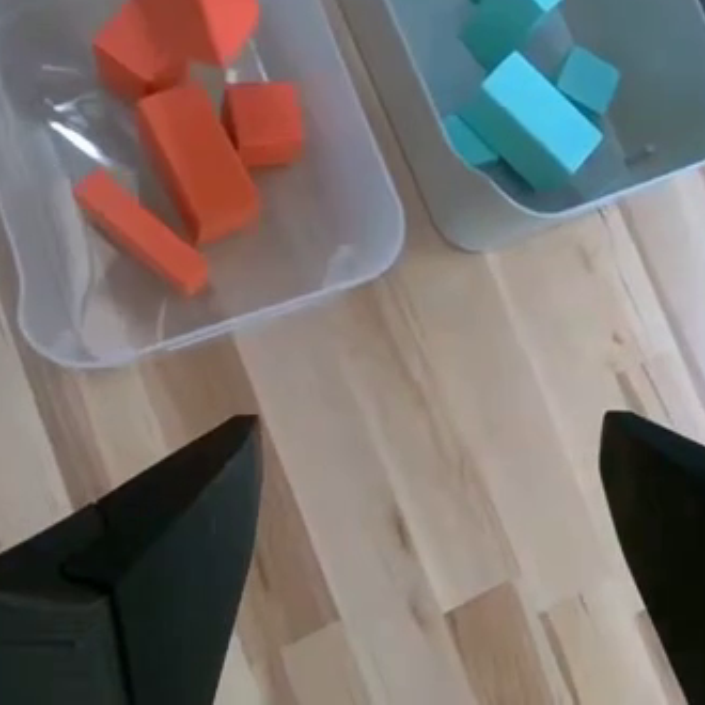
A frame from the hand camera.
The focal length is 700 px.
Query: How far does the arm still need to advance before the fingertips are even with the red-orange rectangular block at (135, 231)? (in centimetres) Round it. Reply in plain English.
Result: The fingertips would draw even with the red-orange rectangular block at (135, 231) after a forward move of 18 centimetres.
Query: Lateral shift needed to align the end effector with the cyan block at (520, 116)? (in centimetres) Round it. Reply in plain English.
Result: Measured sideways from the fingers, the position of the cyan block at (520, 116) is 6 centimetres right.
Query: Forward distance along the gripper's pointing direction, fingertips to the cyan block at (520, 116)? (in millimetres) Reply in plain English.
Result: The forward offset of the cyan block at (520, 116) from the gripper's fingertips along the gripper's pointing direction is 244 millimetres.
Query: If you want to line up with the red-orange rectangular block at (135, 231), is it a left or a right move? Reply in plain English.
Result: The red-orange rectangular block at (135, 231) is positioned to the gripper's left.
